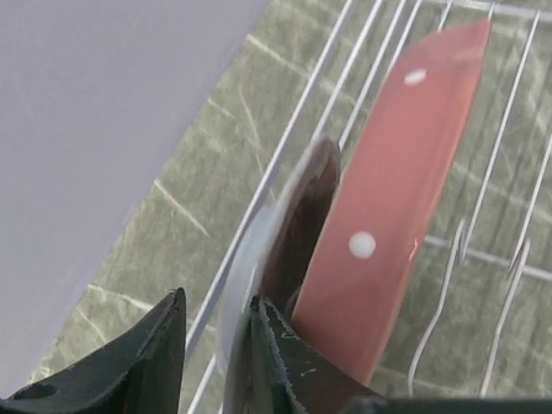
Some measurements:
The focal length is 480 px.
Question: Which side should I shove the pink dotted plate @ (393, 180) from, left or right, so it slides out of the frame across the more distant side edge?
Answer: right

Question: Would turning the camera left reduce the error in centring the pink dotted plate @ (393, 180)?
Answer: no

